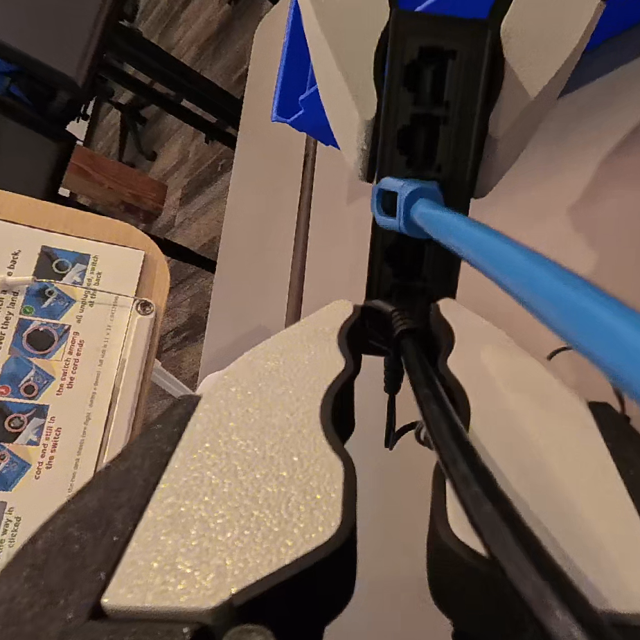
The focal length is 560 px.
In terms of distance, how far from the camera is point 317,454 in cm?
8.4

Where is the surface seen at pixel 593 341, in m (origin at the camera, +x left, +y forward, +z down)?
(-0.029, 0.054, 0.002)

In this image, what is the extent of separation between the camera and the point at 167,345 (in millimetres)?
2644

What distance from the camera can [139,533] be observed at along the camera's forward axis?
0.07 metres

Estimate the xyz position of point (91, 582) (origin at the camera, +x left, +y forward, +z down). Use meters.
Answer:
(0.026, 0.069, 0.031)

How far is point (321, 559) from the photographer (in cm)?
6.8

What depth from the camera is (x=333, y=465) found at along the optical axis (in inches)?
3.20

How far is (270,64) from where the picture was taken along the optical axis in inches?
30.63

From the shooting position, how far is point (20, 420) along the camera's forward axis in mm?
386

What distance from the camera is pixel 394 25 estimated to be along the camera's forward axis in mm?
128

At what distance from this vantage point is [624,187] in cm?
30.1
